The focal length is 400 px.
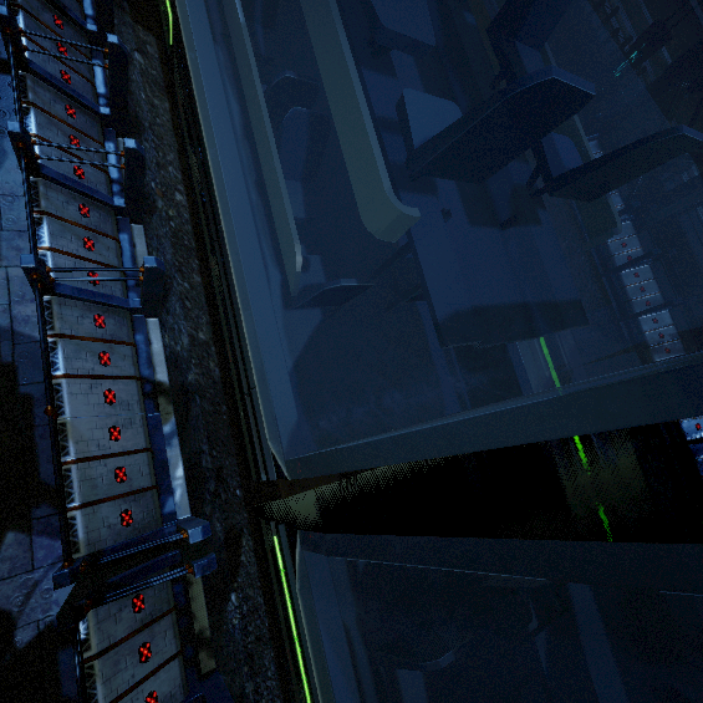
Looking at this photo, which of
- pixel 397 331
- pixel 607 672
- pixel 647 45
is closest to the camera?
pixel 607 672

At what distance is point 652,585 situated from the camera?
3.62 ft

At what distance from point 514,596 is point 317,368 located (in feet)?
9.40

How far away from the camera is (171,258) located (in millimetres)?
5499

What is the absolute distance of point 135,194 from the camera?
4.34 meters

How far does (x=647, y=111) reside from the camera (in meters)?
10.2

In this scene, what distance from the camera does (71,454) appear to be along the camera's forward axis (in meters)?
3.30

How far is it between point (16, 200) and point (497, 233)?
4.91 metres

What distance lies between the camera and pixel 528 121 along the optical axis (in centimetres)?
181

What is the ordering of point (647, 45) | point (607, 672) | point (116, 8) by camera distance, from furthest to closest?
point (647, 45) > point (116, 8) > point (607, 672)

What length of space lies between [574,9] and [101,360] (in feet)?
59.2

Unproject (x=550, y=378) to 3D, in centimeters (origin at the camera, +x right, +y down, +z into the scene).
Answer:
(463, 64, 912)

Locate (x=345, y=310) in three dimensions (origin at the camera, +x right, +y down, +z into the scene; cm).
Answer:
(-6, -43, 424)

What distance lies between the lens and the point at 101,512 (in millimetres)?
3355

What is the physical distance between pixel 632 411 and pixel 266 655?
5.43 meters

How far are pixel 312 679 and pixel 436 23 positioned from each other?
5.24 metres

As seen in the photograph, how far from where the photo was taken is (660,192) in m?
11.9

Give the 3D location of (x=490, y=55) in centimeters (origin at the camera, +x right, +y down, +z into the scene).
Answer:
(405, -855, 1155)

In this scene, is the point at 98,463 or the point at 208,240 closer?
the point at 98,463

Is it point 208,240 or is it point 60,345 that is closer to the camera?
point 60,345

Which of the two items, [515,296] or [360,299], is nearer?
[515,296]

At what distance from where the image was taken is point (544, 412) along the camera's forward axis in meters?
1.31

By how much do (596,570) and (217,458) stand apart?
4.68 meters
